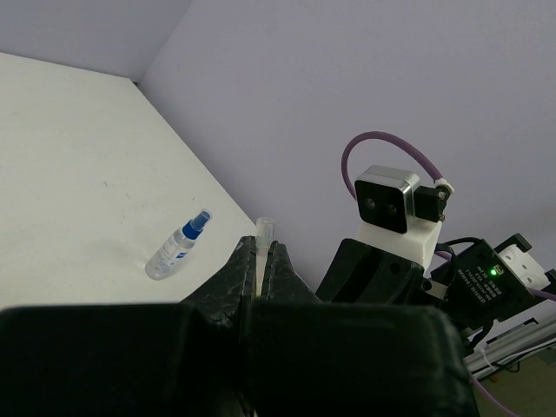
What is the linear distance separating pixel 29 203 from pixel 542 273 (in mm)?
658

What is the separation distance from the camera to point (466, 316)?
0.853 ft

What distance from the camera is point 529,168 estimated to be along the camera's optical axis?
1.975ft

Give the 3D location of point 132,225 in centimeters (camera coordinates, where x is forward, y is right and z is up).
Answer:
(51.4, -22.0, -2.1)

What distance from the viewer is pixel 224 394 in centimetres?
6.4

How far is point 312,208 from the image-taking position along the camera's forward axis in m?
0.77

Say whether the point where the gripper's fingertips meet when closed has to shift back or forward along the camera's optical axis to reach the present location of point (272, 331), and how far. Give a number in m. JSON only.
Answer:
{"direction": "back", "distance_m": 0.115}

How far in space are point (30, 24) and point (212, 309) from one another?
0.71 meters

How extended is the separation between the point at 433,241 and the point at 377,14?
22.41 inches

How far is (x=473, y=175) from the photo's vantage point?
639 millimetres

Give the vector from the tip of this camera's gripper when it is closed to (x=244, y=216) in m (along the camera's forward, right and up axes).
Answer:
(0.621, -0.069, 0.005)

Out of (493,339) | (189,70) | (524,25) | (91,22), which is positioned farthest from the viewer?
(189,70)

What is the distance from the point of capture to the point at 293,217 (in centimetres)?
78.7

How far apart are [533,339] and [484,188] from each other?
302 millimetres

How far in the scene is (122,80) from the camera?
2.623 feet

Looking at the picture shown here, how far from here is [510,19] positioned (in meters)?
0.57

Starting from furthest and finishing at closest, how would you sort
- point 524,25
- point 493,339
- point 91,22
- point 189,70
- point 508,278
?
point 189,70 > point 493,339 > point 91,22 > point 524,25 > point 508,278

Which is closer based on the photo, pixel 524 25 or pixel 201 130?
pixel 524 25

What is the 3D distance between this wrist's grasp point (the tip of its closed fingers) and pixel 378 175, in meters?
0.13

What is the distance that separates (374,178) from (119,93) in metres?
0.70

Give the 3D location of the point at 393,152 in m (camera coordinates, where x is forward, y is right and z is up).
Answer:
(0.684, 0.233, 0.119)

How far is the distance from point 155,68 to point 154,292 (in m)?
0.61

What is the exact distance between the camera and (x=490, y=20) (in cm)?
57.9

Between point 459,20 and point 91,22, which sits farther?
point 91,22

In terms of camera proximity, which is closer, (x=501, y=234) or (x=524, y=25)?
(x=524, y=25)

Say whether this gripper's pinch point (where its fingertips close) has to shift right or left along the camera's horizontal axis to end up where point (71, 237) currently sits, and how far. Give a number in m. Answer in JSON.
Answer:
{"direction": "left", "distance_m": 0.254}

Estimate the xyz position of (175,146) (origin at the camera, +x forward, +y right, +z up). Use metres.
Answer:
(0.767, -0.230, 0.147)
